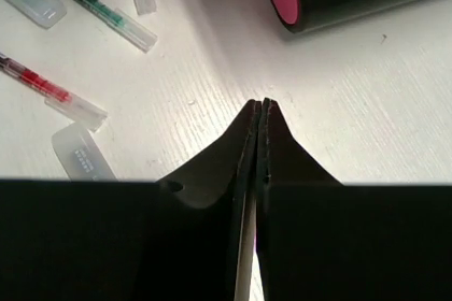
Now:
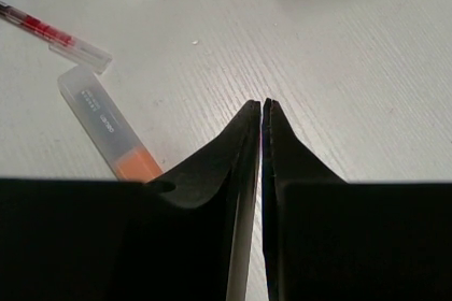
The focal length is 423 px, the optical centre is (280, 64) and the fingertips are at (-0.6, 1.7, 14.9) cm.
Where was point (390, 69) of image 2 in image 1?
[380, 136]
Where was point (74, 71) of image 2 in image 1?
[69, 129]
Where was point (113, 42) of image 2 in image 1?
[109, 98]
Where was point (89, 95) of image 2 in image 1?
[83, 154]
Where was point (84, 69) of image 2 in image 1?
[79, 126]
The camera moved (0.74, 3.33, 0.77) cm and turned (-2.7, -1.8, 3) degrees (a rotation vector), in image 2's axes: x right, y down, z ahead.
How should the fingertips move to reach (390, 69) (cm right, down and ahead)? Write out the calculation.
Same point in image 1: (380, 136)
Lens distortion: small
With the camera's turn undone = (380, 136) rotated by (2.7, 1.8, -3) degrees = (397, 110)
Parallax in y = 110 − 69 = 41 px
Pixels from centre = 110 − 64 = 46 px
Depth = (focal length × move down − pixels from centre × move ahead) ÷ parallax = (423 × 3.33 − 46 × 0.77) ÷ 41 = (1408.59 − 35.42) ÷ 41 = 1373.17 ÷ 41 = 33.5 cm
Right of the camera = (x − centre x) × depth ÷ focal length = (390 − 280) × 33.5 ÷ 423 = 8.7 cm
Down from the camera = (y − centre y) × depth ÷ focal length = (69 − 64) × 33.5 ÷ 423 = 0.4 cm
From the fingertips = (right, down, depth) − fingertips = (8.7, 0.4, 33.5) − (-0.6, 1.7, 14.9) = (9.3, -1.3, 18.6) cm
Between the fingers? no
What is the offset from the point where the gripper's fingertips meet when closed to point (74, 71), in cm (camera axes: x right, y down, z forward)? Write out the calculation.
Same point in image 1: (69, 129)
Lens distortion: small
With the camera's turn undone = (69, 129) rotated by (2.7, 1.8, -3) degrees = (90, 118)
Parallax in y = 118 − 71 = 47 px
Pixels from centre = 118 − 64 = 54 px
Depth = (focal length × move down − pixels from centre × move ahead) ÷ parallax = (423 × 3.33 − 54 × 0.77) ÷ 47 = (1408.59 − 41.58) ÷ 47 = 1367.01 ÷ 47 = 29.1 cm
Right of the camera = (x − centre x) × depth ÷ focal length = (74 − 280) × 29.1 ÷ 423 = -14.2 cm
Down from the camera = (y − centre y) × depth ÷ focal length = (71 − 64) × 29.1 ÷ 423 = 0.5 cm
From the fingertips = (right, down, depth) − fingertips = (-14.2, 0.5, 29.1) − (-0.6, 1.7, 14.9) = (-13.6, -1.2, 14.2) cm
Between the fingers? no
